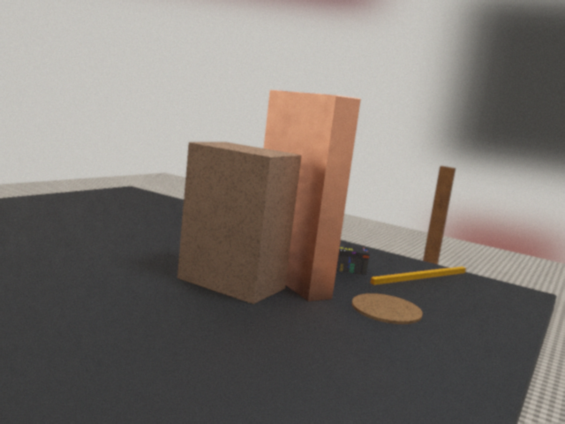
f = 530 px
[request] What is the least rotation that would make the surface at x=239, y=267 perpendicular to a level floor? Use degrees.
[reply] 0°
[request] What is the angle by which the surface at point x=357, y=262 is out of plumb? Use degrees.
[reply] 0°
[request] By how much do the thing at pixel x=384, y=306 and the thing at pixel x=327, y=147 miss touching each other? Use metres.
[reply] 0.026 m
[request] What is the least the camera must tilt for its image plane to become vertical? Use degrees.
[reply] 12°
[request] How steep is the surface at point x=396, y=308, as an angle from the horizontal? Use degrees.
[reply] 0°
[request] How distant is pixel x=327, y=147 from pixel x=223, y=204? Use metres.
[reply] 0.144 m
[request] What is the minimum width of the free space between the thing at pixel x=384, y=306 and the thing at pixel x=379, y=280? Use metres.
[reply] 0.048 m
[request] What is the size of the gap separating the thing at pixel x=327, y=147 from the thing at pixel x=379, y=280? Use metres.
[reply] 0.098 m
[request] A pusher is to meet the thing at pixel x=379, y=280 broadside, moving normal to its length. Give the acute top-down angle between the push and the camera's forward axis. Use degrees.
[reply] 34°
